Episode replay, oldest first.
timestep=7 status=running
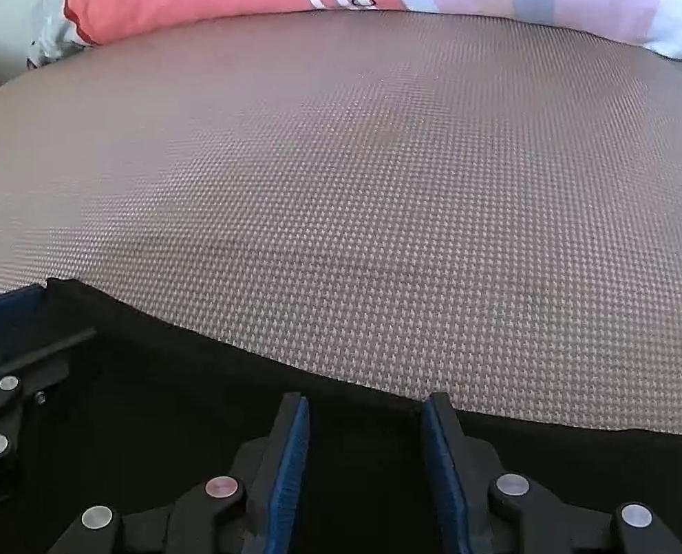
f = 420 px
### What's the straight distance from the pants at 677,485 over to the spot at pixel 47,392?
22.9 centimetres

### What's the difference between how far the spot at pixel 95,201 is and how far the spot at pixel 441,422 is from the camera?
11.3 centimetres

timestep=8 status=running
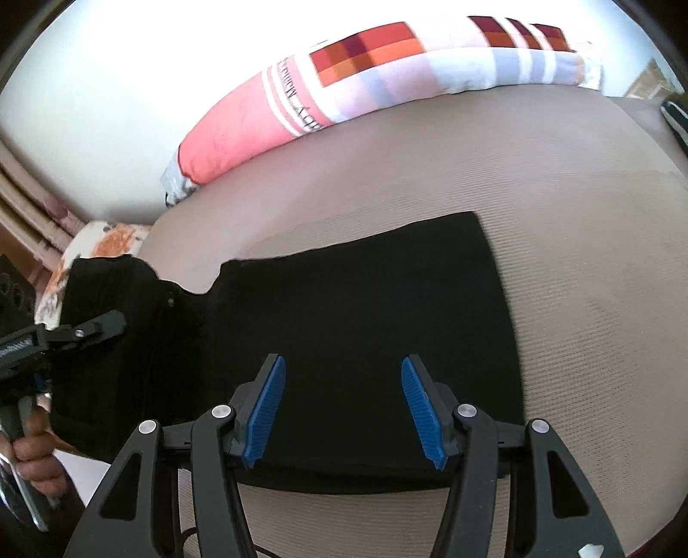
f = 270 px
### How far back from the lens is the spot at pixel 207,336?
26.0 centimetres

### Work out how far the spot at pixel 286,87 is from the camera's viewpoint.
34.0 centimetres

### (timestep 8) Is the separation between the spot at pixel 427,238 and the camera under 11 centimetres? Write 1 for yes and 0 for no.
0

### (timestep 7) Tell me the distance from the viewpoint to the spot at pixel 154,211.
19.6 centimetres

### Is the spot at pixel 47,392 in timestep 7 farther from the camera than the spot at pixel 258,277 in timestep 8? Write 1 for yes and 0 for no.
0

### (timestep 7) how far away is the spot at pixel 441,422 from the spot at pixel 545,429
4.1 centimetres

